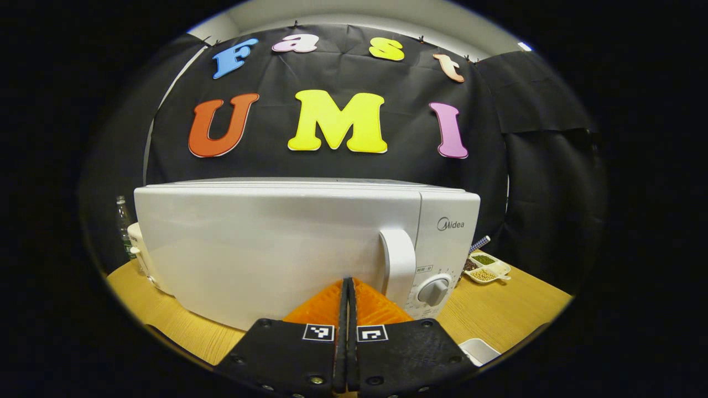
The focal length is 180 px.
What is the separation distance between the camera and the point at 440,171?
61.5 centimetres

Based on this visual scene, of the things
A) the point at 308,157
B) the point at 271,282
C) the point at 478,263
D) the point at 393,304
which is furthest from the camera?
the point at 308,157

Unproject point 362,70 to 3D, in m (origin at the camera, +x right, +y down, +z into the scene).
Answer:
(0.045, -0.636, 0.559)

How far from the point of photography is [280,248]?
12.1cm

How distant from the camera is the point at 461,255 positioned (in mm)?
140

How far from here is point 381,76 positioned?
573 millimetres

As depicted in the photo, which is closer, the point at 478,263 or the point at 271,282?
the point at 271,282

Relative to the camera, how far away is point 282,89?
51.3cm

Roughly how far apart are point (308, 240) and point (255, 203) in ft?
0.16

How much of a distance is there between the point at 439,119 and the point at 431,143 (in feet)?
0.48

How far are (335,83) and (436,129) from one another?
0.45 metres

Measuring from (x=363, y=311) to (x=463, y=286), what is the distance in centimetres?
35.8

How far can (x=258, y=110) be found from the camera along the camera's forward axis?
50.4 cm

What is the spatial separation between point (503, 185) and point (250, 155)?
3.729 ft

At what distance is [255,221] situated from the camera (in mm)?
115

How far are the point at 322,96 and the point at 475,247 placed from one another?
706 millimetres

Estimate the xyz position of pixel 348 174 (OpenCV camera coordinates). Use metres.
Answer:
(-0.011, -0.103, 0.591)

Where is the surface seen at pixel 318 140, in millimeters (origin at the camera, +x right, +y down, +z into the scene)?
(-113, -238, 566)

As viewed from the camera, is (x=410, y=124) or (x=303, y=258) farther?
(x=410, y=124)

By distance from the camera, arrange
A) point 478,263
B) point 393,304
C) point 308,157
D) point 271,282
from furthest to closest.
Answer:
point 308,157 > point 478,263 > point 271,282 > point 393,304

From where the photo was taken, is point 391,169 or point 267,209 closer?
point 267,209

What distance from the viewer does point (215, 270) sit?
0.12 metres

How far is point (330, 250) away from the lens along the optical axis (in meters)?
0.13
